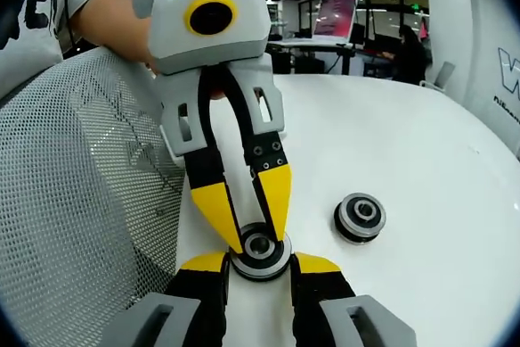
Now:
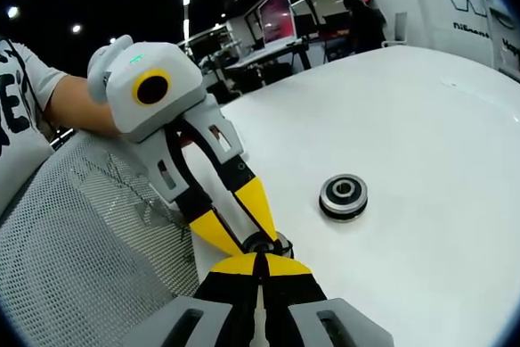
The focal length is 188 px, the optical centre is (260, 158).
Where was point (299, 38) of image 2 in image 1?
[350, 43]
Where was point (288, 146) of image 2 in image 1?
[313, 142]
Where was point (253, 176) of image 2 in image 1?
[285, 162]
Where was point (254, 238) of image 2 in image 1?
[255, 229]
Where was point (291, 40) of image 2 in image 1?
[342, 41]
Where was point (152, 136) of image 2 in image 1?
[185, 73]
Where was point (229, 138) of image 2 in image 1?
[272, 109]
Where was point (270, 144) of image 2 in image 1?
[295, 133]
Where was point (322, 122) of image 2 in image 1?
[353, 132]
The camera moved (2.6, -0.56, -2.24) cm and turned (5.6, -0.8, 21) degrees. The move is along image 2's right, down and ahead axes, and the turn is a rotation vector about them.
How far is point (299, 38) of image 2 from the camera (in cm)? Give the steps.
Same point in image 1: (350, 43)
Lens distortion: too large to triangulate
Depth: about 56.8 cm
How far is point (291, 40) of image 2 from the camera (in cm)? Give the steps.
Same point in image 1: (342, 41)
Lens distortion: too large to triangulate
Depth: about 58.7 cm
